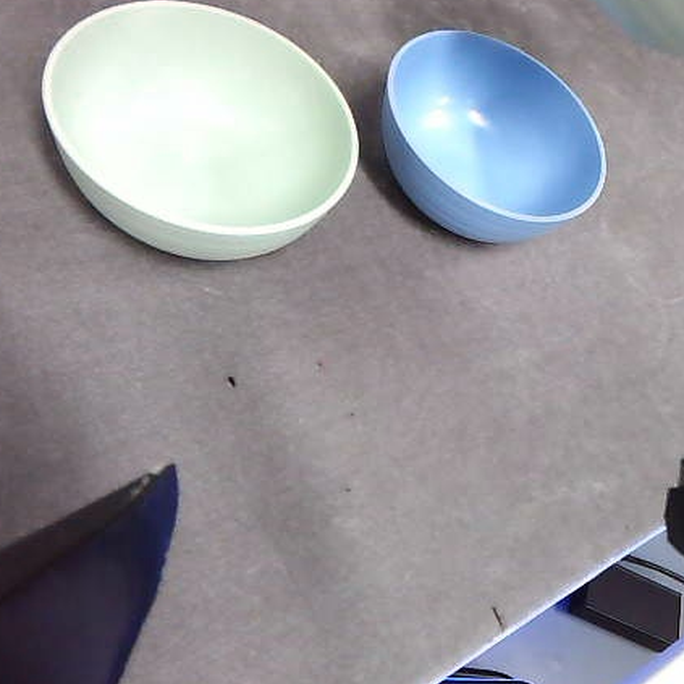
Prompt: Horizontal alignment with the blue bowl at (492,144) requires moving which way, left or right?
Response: right

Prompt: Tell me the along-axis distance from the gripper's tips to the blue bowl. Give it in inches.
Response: ~14.5 inches

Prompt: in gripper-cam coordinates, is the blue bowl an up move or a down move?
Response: up

